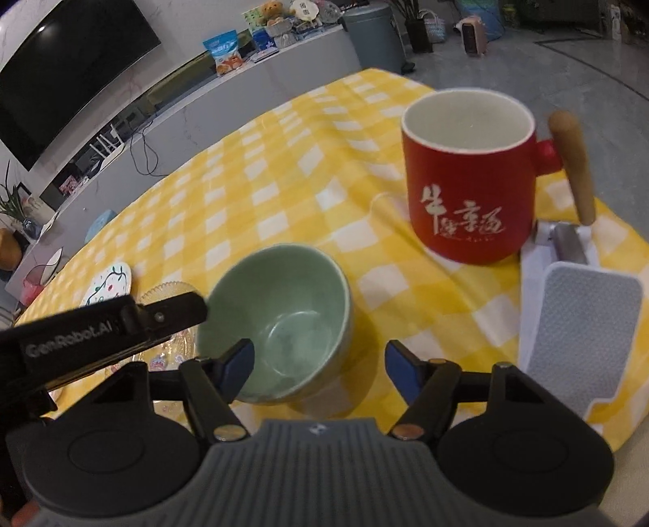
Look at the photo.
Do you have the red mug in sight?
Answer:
Yep
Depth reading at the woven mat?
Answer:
No woven mat in this image
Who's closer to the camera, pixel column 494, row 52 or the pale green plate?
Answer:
Not in this picture
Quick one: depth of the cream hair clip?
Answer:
No cream hair clip in view
